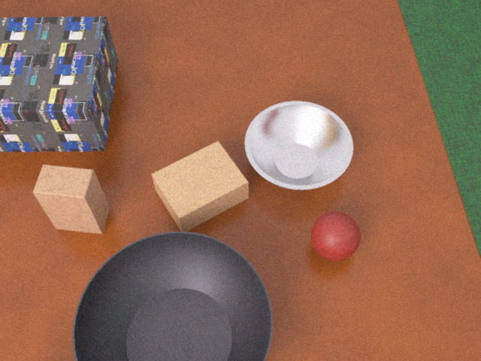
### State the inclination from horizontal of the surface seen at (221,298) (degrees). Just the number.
41

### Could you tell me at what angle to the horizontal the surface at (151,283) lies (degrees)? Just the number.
44

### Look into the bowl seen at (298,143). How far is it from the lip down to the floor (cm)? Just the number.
3

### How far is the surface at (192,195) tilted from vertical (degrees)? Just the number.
90

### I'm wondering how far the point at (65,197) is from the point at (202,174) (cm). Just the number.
11

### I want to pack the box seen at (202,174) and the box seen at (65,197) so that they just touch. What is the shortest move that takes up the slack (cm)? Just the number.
4

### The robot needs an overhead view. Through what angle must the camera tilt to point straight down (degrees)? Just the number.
32

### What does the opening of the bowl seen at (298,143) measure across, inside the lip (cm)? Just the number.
9

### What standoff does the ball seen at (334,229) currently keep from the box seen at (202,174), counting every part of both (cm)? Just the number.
6

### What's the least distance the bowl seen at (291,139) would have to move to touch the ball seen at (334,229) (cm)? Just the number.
2

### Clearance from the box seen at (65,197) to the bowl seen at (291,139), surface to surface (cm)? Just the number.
12

